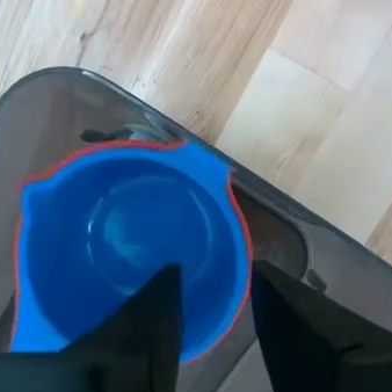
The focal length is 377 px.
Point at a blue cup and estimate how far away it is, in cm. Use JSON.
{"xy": [115, 250], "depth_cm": 17.9}
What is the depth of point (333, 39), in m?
0.169
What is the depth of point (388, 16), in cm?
16.5
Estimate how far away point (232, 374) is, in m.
0.200
